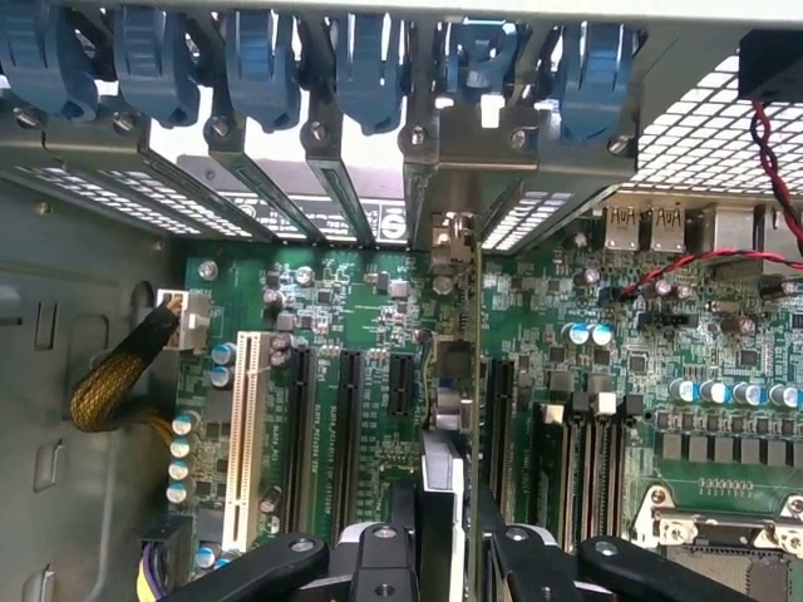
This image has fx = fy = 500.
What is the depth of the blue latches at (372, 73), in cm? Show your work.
Real size ~ 1.2 cm
Endpoints: (336, 73), (400, 73)
Size in pixels = 400 - 336 = 64 px
Depth = focal length * real size / size in pixels = 500 * 1.2 / 64 = 9.4 cm
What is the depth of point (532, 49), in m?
0.092
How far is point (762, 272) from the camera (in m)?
0.181
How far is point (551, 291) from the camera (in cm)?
20.7
